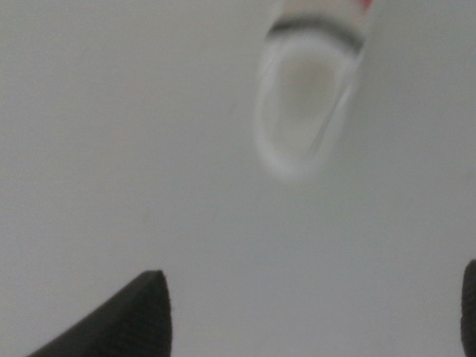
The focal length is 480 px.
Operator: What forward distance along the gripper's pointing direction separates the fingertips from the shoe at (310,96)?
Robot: 14.7 cm.
